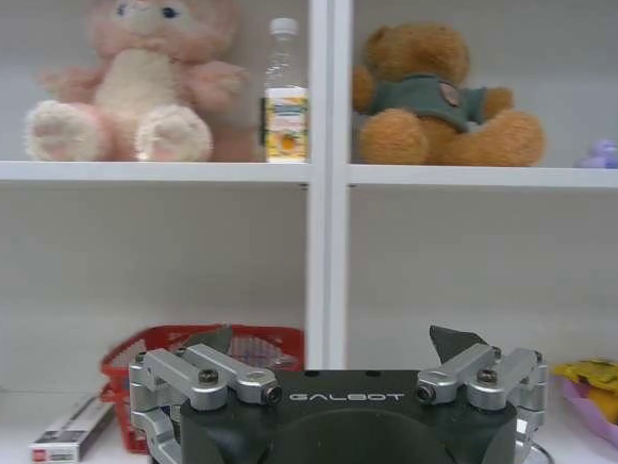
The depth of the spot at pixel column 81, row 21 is 62.6 cm.
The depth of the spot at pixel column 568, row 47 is 62.3 cm.
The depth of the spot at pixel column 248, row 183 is 43.0 cm.
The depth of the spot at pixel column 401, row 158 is 41.2 cm.
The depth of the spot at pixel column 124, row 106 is 48.8 cm.
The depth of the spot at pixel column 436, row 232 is 64.1 cm.
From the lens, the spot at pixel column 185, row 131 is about 42.4 cm away.
